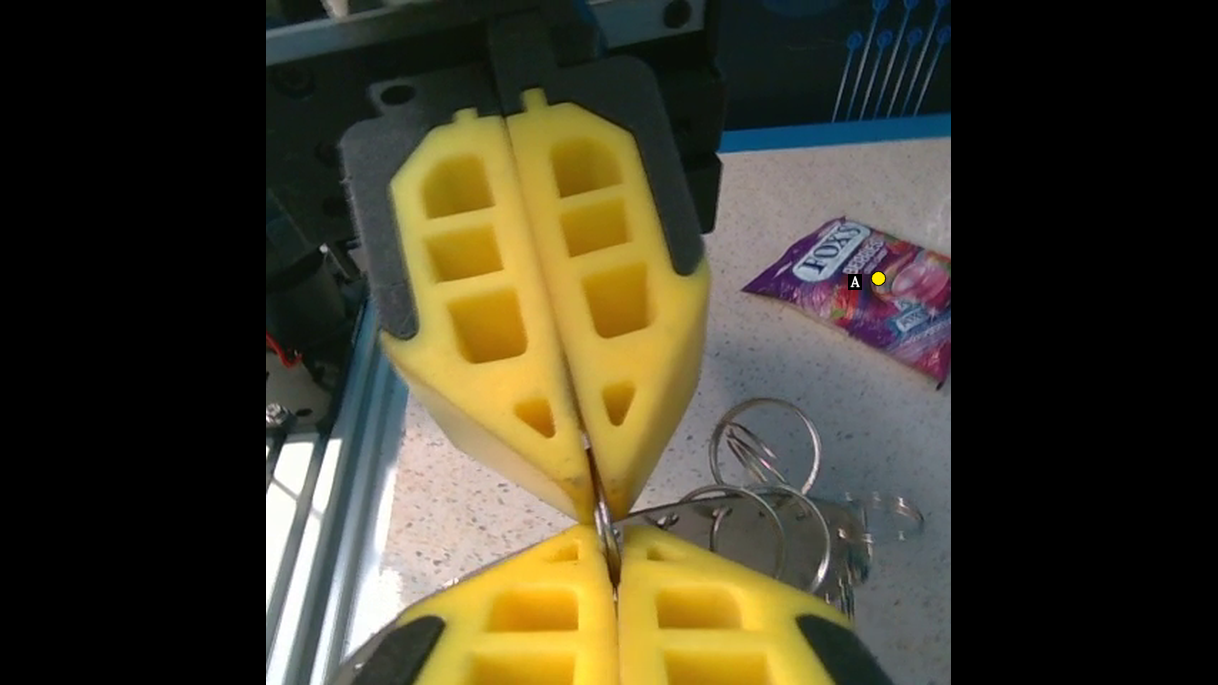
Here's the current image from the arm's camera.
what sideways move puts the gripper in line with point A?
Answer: 20.6 cm right
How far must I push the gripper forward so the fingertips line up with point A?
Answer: around 34.4 cm
